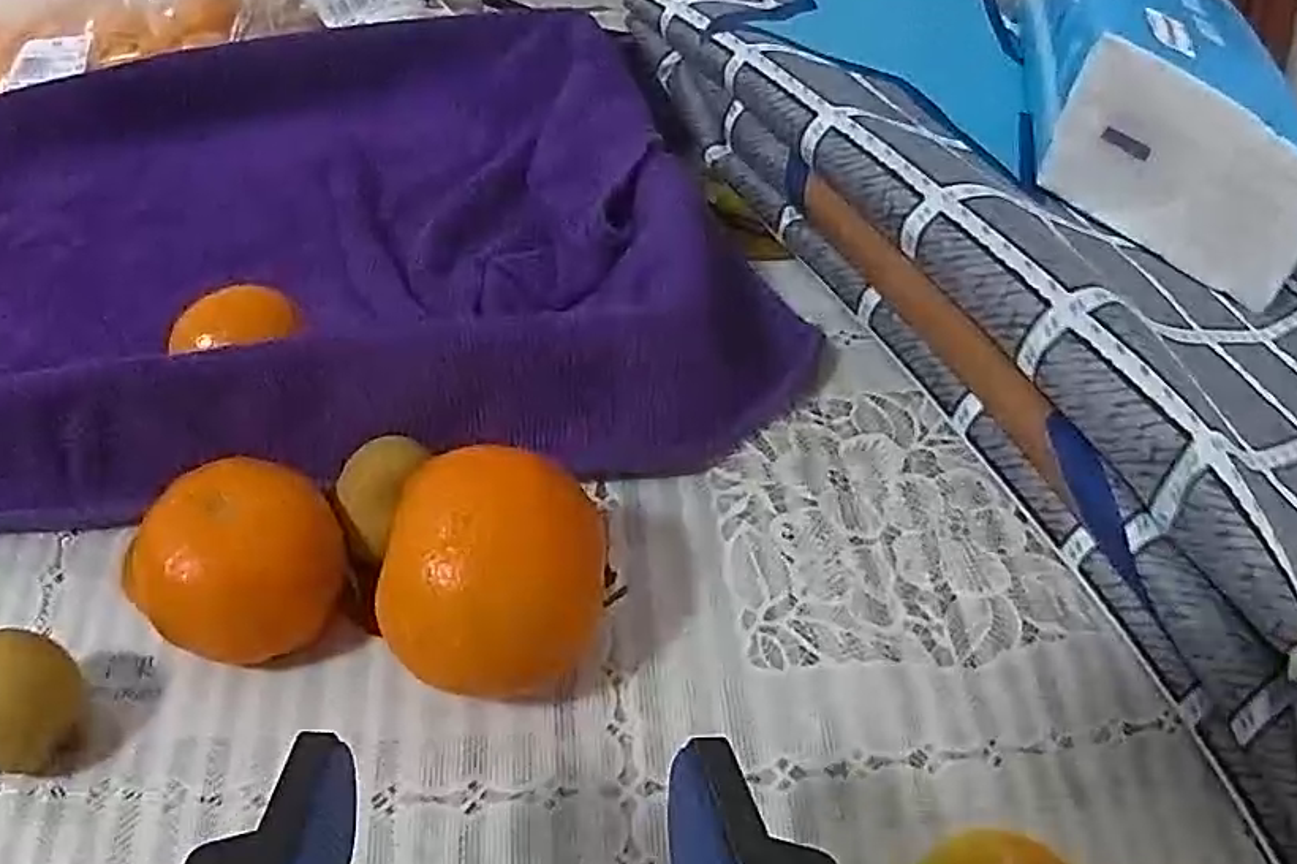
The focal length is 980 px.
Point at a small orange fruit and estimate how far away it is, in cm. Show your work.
Pixel: (233, 562)
Opposite edges: (202, 655), (276, 464)
Span in the image = √((276 − 202)² + (655 − 464)²) = 205 px
Actual span ≈ 3.8 cm
Depth = focal length × actual span ÷ span in the image = 980 × 3.8 ÷ 205 = 18.2 cm
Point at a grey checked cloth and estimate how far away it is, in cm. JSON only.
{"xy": [1296, 434], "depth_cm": 17.8}
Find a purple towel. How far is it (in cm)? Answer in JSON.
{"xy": [495, 255], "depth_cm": 25.8}
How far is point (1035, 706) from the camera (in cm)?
16.4
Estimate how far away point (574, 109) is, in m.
0.27
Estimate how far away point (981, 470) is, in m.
0.20
